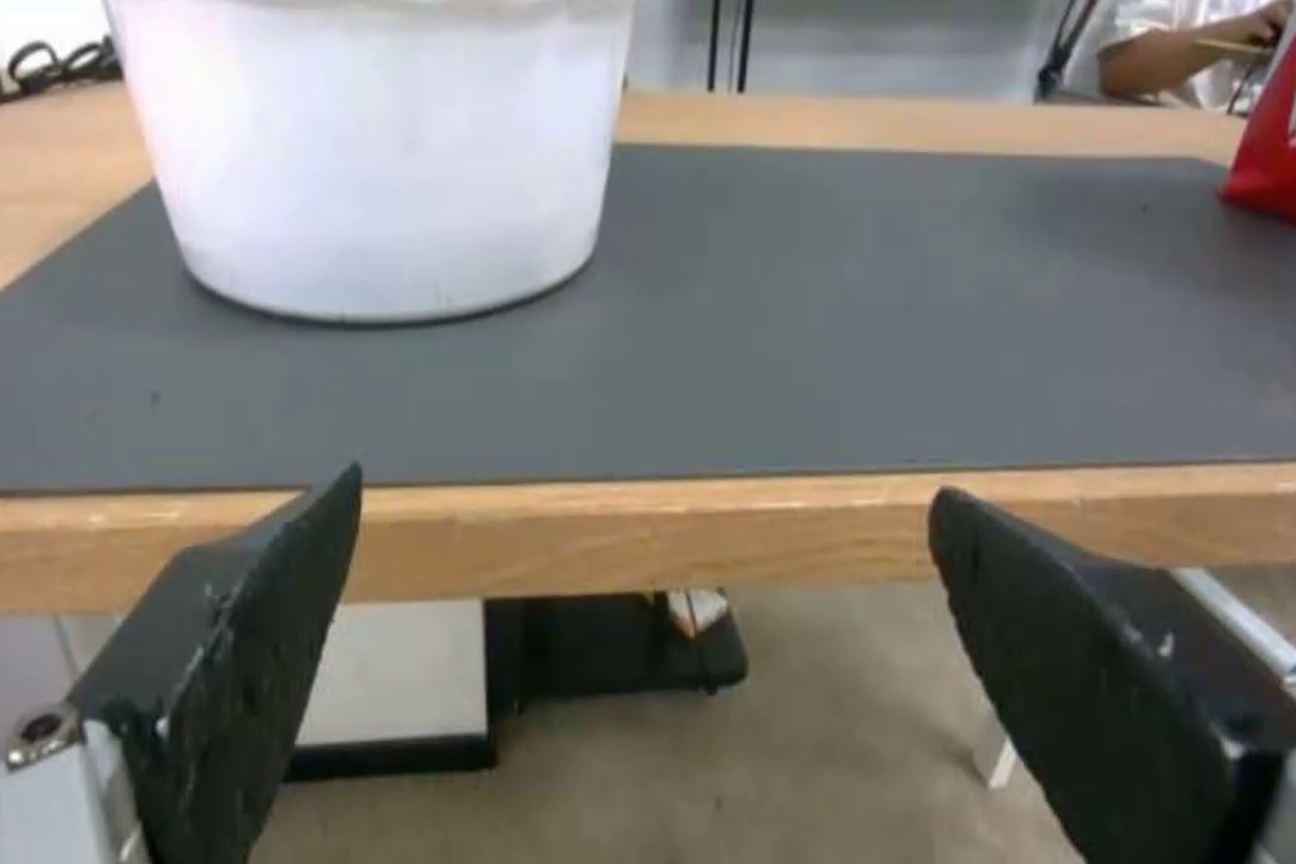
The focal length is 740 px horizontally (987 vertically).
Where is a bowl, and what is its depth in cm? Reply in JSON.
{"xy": [376, 146], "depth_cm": 25.6}
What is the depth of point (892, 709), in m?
1.284
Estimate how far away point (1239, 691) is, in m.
0.077
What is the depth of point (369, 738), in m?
1.146
